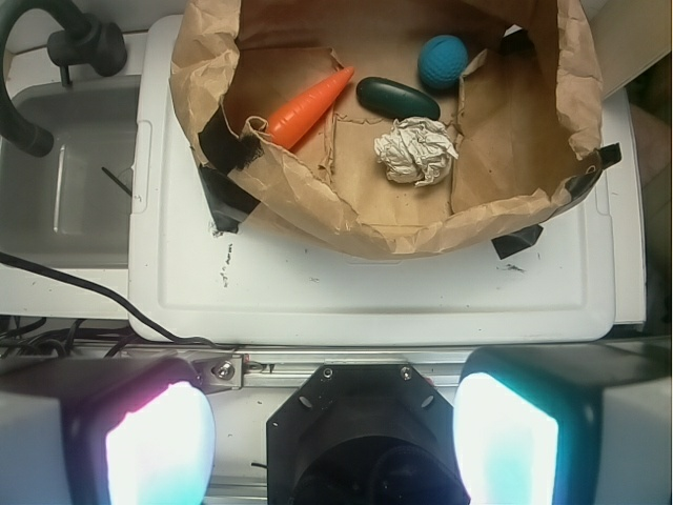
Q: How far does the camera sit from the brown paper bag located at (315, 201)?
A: 0.162 m
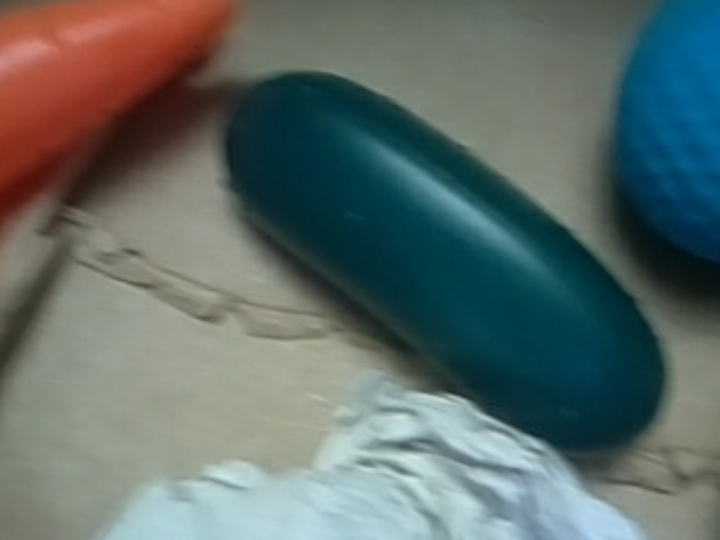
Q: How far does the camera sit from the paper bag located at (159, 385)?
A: 0.108 m
